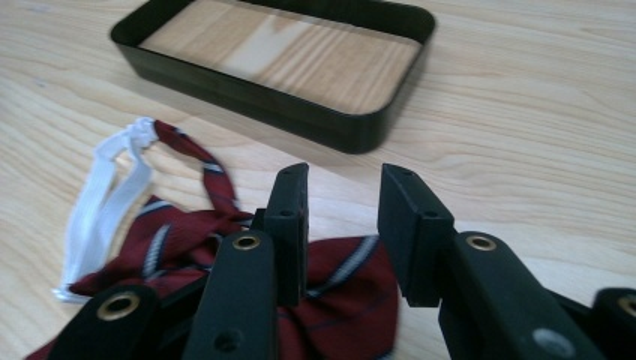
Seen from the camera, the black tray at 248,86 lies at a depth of 174 millimetres.
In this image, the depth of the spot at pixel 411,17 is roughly 199 millimetres.
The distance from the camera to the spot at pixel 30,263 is 163 millimetres.
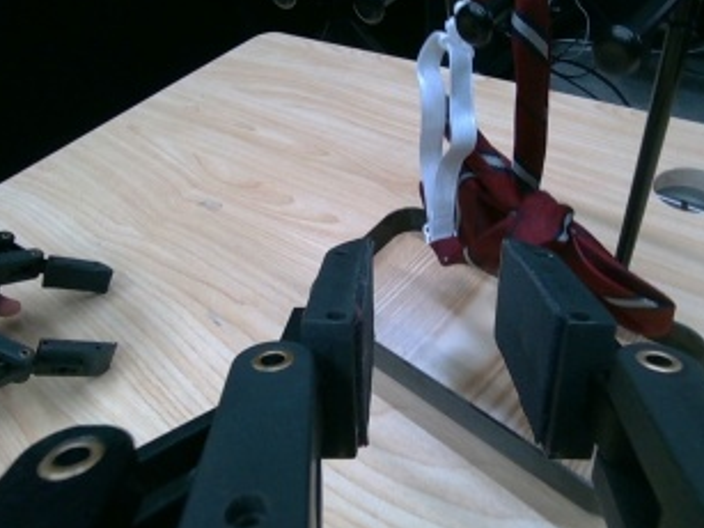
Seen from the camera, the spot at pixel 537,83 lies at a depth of 165 millimetres.
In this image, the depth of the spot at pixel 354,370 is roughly 77 millimetres.
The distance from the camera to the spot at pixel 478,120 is 435 millimetres.
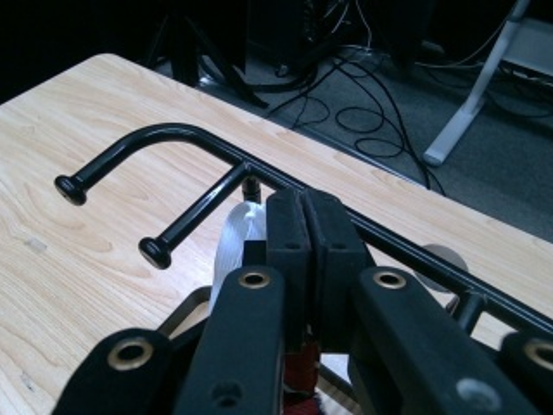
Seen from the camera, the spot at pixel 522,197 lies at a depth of 1267 millimetres.
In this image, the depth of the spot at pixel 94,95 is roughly 492 millimetres.
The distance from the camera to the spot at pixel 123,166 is 409 millimetres.
